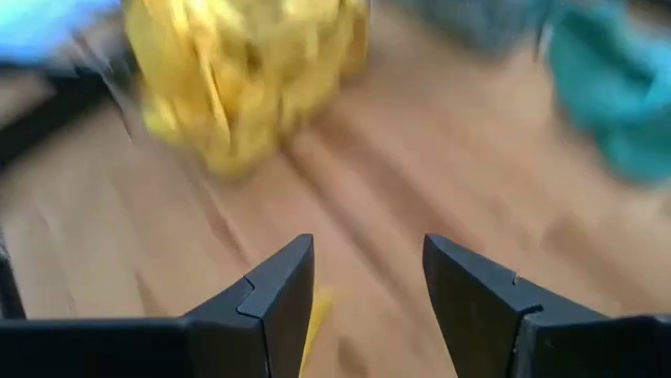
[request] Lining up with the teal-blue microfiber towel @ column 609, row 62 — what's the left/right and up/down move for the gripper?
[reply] Correction is 10.4 inches to the right and 2.2 inches up.
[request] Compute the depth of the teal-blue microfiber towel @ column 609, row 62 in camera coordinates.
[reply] 13.7 inches from the camera.
